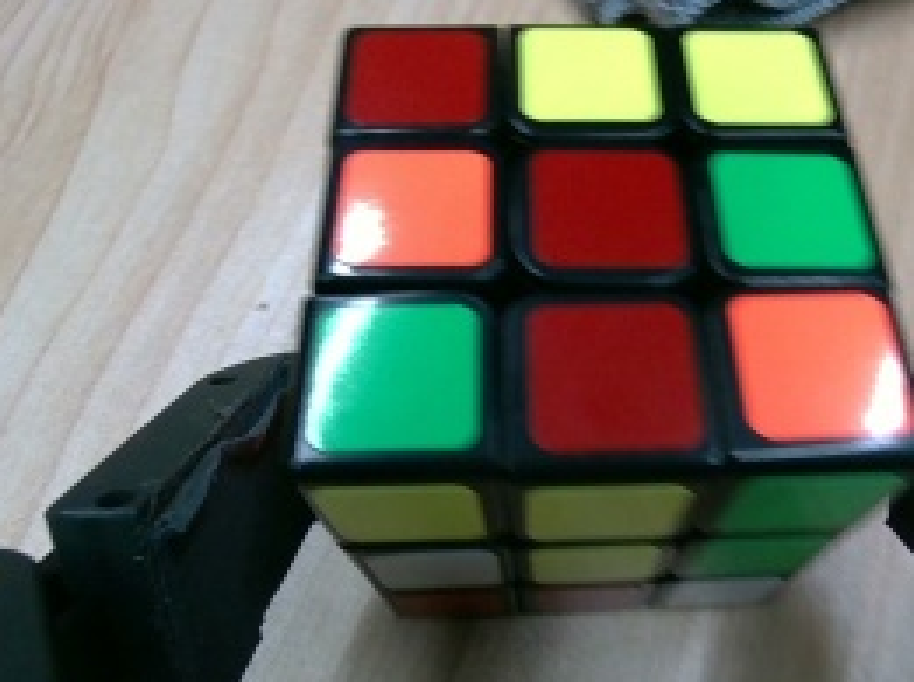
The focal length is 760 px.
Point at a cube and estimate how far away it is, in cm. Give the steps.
Location: (607, 330)
Opposite edges: (306, 323), (894, 323)
Apparent size = 894 - 306 = 588 px
Physical size: about 5.3 cm
Distance = focal length * physical size / apparent size = 760 * 5.3 / 588 = 6.9 cm
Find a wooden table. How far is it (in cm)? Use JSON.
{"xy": [40, 225], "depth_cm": 14.3}
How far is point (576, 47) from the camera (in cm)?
8.1
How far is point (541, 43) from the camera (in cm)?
8.1
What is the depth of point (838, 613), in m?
0.115
